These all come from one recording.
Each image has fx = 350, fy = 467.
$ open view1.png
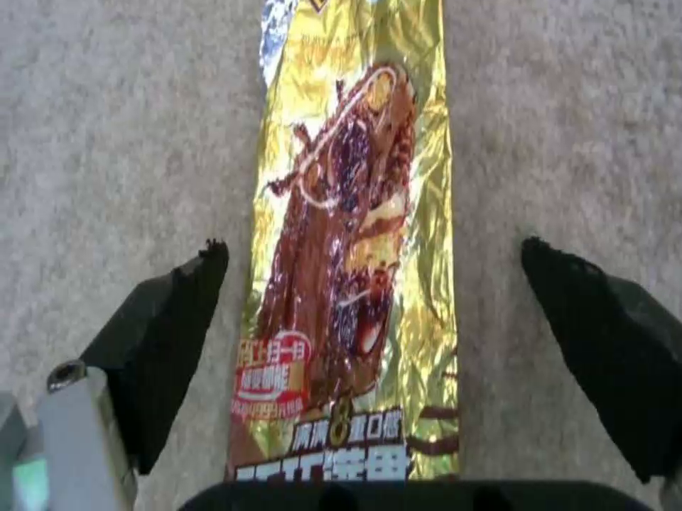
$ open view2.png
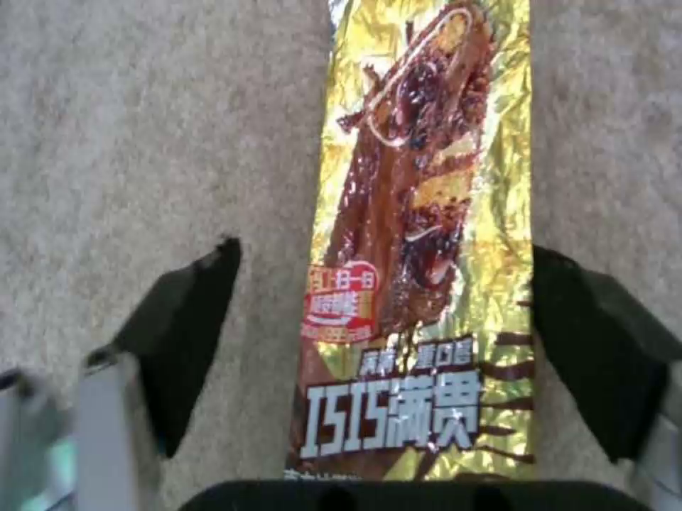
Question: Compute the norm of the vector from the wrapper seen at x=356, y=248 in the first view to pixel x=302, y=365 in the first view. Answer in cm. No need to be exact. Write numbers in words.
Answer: three centimetres

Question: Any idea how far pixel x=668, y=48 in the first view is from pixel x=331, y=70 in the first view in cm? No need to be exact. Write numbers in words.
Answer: eleven centimetres

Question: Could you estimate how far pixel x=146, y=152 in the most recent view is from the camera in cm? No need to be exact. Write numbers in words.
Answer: fifteen centimetres

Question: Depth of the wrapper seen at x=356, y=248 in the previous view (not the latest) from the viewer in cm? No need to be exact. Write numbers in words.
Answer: eleven centimetres

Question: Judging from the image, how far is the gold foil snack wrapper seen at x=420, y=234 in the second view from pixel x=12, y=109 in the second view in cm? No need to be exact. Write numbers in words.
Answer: twenty centimetres

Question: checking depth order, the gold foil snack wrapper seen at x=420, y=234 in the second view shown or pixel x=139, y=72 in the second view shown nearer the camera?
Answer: the gold foil snack wrapper seen at x=420, y=234 in the second view shown

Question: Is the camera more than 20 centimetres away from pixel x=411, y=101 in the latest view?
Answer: no

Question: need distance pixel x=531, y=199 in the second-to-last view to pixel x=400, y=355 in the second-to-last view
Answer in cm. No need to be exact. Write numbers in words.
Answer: six centimetres

